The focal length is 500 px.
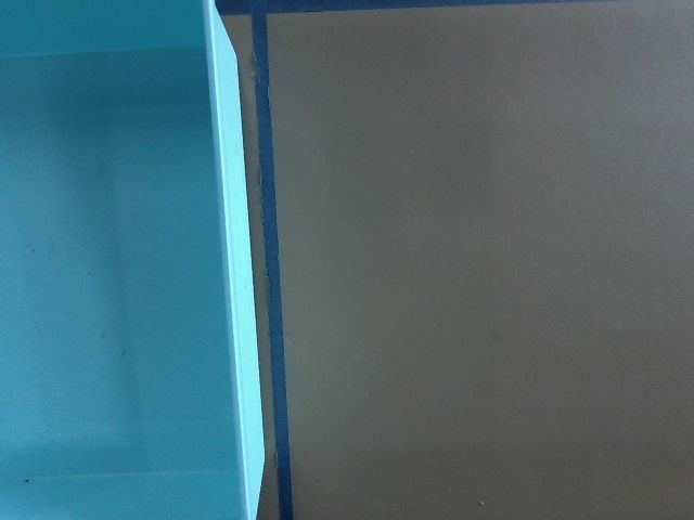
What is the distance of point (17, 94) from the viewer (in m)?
0.342

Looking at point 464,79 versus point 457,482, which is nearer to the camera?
point 464,79

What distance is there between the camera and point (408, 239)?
0.359 metres

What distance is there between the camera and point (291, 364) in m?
0.369

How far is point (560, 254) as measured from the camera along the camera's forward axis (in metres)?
0.361

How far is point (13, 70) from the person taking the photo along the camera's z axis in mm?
340

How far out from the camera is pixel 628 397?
14.73 inches

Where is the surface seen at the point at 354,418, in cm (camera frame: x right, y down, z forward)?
(0.4, 12.0, 37.4)

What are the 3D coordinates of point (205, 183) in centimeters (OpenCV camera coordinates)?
(-10.0, -5.2, 35.1)

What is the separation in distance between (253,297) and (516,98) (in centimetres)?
23.0

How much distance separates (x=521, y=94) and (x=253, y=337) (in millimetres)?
249

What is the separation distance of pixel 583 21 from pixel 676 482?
1.146 feet

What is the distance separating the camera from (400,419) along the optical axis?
1.229ft

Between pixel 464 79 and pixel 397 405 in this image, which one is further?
pixel 397 405

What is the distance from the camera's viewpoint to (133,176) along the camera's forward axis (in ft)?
1.146

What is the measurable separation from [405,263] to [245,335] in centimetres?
12.5

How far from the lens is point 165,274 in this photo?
0.358 metres

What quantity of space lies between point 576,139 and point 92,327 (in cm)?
37.0

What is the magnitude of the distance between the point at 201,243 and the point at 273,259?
0.172 feet

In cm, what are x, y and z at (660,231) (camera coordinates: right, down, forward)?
(22.5, -2.0, 36.0)

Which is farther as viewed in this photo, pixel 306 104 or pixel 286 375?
pixel 286 375
